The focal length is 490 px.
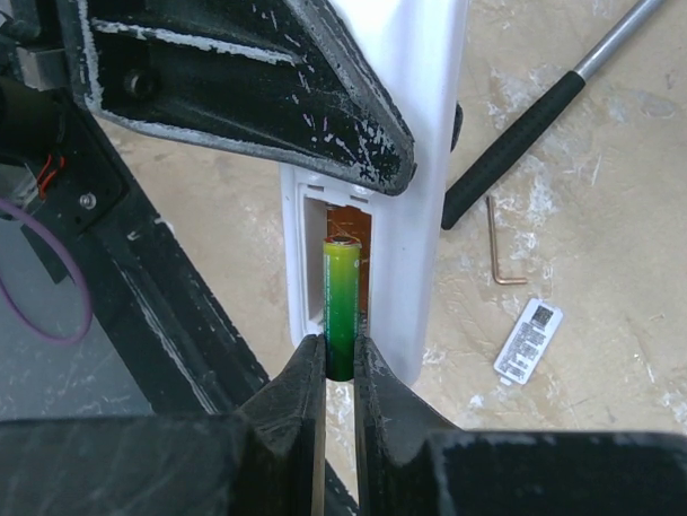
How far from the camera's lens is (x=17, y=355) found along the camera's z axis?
0.461 meters

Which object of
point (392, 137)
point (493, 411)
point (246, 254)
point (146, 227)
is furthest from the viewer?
point (146, 227)

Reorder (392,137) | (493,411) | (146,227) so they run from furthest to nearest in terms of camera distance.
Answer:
(146,227)
(493,411)
(392,137)

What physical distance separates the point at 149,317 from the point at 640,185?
38.2cm

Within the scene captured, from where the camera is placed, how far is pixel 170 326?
16.26 inches

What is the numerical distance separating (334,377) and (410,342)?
1.97 inches

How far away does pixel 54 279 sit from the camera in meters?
0.443

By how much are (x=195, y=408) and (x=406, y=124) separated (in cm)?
36.2

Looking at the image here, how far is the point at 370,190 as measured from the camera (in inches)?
4.90

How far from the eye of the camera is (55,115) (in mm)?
414

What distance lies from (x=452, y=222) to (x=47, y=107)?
344 millimetres

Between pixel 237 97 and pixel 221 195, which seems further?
pixel 221 195

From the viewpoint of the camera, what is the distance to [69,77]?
0.407 feet

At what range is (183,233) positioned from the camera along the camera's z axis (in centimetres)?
40.2

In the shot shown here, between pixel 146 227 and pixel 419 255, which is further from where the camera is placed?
pixel 146 227

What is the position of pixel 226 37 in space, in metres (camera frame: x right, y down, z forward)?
(-0.026, -0.049, 0.110)

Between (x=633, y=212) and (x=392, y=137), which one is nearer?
(x=392, y=137)

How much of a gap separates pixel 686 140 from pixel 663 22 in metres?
0.075

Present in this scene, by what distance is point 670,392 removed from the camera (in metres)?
0.308

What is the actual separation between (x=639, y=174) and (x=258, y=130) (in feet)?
0.924

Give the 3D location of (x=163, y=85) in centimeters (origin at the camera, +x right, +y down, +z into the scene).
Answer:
(-4.6, -4.4, 12.6)

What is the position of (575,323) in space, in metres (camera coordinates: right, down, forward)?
(0.155, 0.044, 0.323)

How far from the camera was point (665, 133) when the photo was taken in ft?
0.995
